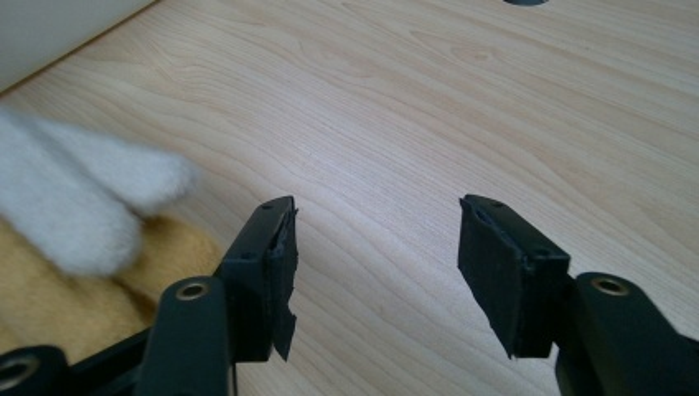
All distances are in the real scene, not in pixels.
The vector from pixel <251, 45> to pixel <429, 117> has a length of 169 millimetres.
The camera depth at pixel <429, 117> is 245 millimetres.
The distance between the lens and pixel <488, 335> is 172 millimetres.
Depth comparison of pixel <251, 45> and pixel <436, 231>: the farther is pixel <251, 45>.
Between pixel <431, 365> and pixel <623, 172>, the nearer to the camera turns out to be pixel <431, 365>.
Looking through the camera, pixel <225, 245> is about 210 millimetres away.
Pixel <623, 172> and pixel <225, 245> are 239 millimetres apart.
